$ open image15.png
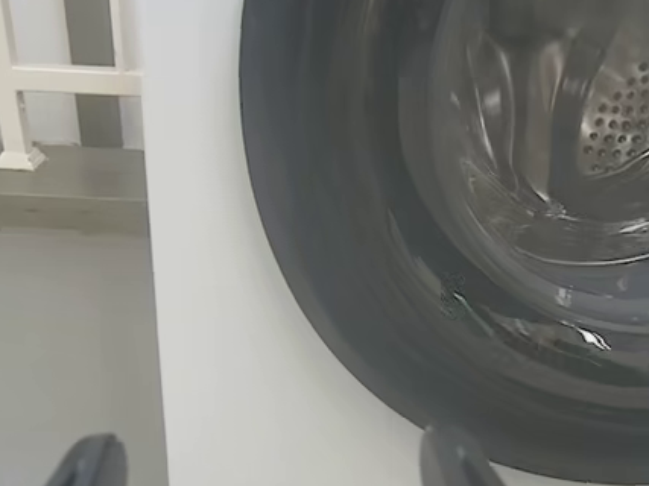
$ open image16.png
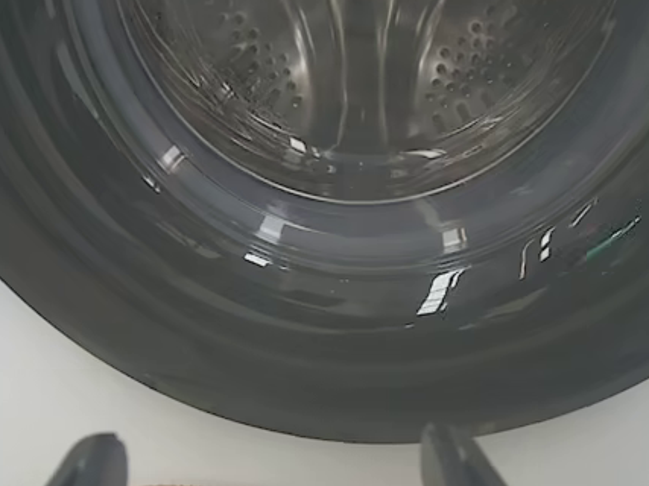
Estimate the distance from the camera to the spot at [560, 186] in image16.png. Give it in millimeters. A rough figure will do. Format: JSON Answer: {"estimate_mm": 411}
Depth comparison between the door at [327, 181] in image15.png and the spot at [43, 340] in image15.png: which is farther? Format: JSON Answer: {"estimate": "spot at [43, 340] in image15.png"}
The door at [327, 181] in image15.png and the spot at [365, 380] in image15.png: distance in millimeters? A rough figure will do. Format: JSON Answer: {"estimate_mm": 126}
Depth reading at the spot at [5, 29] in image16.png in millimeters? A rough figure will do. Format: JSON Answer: {"estimate_mm": 356}
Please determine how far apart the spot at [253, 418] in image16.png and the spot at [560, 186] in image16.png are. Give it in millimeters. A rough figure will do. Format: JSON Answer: {"estimate_mm": 216}
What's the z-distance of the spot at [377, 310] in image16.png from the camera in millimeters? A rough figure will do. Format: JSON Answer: {"estimate_mm": 413}
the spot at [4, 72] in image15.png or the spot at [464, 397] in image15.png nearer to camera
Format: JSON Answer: {"estimate": "spot at [464, 397] in image15.png"}
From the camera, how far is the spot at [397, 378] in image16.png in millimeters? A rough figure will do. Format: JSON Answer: {"estimate_mm": 418}
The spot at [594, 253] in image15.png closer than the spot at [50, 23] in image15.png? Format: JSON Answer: {"estimate": true}
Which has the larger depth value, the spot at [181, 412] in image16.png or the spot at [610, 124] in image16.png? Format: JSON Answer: {"estimate": "spot at [181, 412] in image16.png"}
